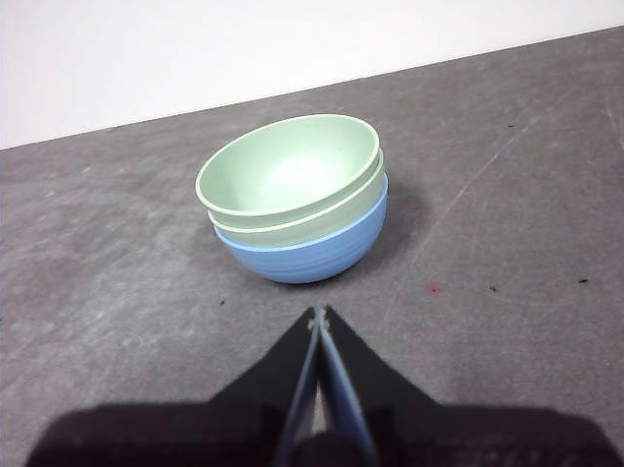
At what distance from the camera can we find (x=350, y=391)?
0.084m

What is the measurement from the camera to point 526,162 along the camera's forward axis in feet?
1.310

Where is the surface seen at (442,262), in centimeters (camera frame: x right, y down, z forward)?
(9.5, 2.1, 32.1)

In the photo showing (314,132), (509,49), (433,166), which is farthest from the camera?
(509,49)

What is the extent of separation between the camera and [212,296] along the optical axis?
1.166 feet

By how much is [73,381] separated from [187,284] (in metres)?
0.107

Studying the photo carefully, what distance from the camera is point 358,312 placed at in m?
0.301

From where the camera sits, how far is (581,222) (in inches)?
12.49

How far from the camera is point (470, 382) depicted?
0.238 meters

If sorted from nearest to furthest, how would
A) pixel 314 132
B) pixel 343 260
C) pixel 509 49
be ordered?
pixel 343 260, pixel 314 132, pixel 509 49

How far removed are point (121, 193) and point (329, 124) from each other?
34.5 centimetres

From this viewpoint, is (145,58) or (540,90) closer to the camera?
(540,90)

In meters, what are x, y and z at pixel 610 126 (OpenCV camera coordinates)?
(0.282, -0.101, 0.415)

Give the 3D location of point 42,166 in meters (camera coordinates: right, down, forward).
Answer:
(-0.454, -0.113, 0.761)

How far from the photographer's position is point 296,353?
9.9 centimetres

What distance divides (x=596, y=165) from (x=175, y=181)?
458 mm

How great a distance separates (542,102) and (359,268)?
317 mm

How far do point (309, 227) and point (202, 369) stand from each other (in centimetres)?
11.8

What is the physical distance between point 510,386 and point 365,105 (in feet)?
1.553

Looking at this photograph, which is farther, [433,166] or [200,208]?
[200,208]

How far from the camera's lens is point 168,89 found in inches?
31.35

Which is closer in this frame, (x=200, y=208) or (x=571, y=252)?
(x=571, y=252)

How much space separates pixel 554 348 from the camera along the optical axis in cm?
24.2
